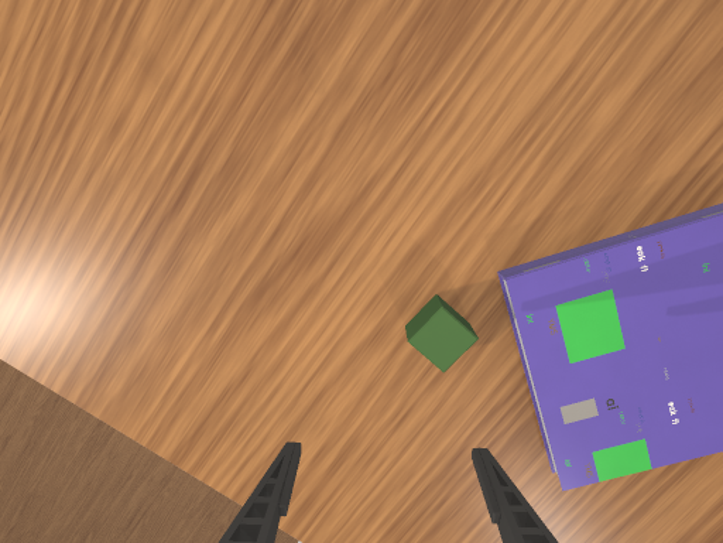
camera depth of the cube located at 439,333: 246mm
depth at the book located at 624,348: 254mm
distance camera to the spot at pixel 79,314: 282mm
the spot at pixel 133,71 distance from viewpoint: 249mm
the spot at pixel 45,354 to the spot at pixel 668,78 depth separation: 50mm
